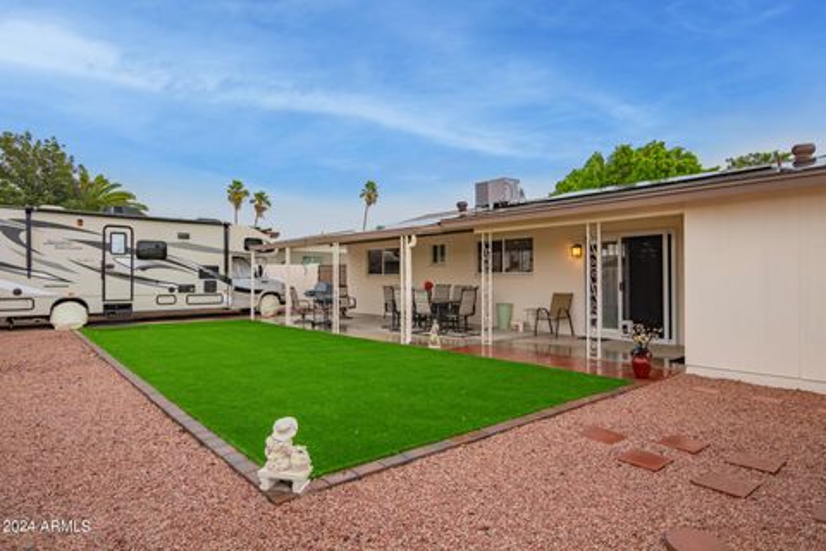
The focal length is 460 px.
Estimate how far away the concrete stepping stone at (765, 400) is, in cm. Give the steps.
Edge pixels: (751, 397), (783, 401)
True size ≈ 36.2 cm
Size in the image = √((783 - 751)² + (401 - 397)²) = 32 px
Depth = focal length × true size / size in the image = 460 × 36.2 / 32 = 520.4 cm
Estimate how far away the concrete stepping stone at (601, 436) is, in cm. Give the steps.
Edge pixels: (583, 430), (623, 440)
True size ≈ 36.3 cm
Size in the image = √((623 - 583)² + (440 - 430)²) = 41 px
Depth = focal length × true size / size in the image = 460 × 36.3 / 41 = 407.3 cm
